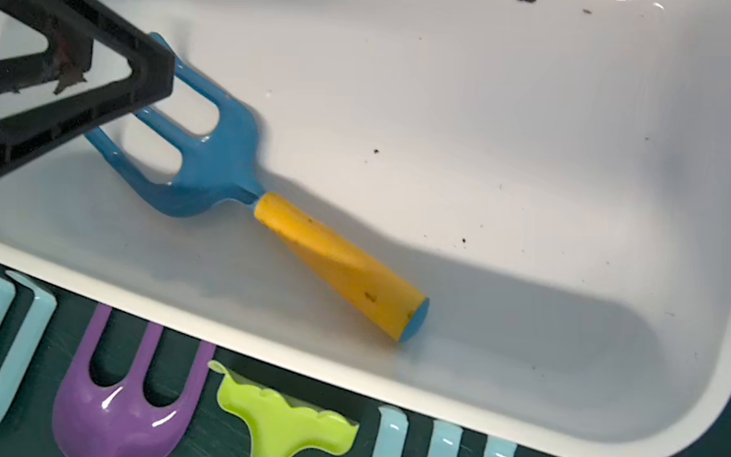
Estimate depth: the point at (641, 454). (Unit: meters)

About 0.185 metres

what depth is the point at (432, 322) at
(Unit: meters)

About 0.278 metres

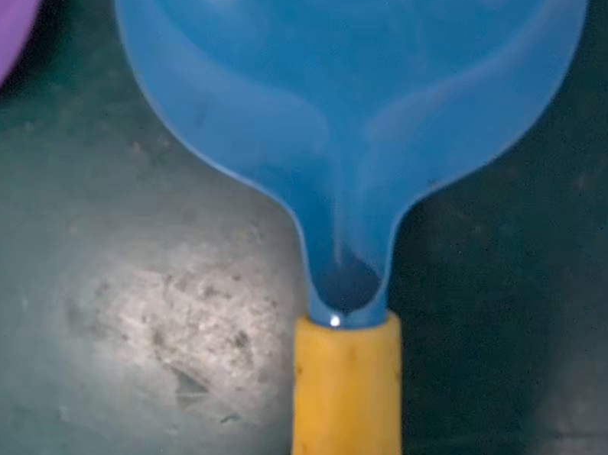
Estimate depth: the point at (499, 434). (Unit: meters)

About 0.093 metres

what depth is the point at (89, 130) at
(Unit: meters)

About 0.099 metres

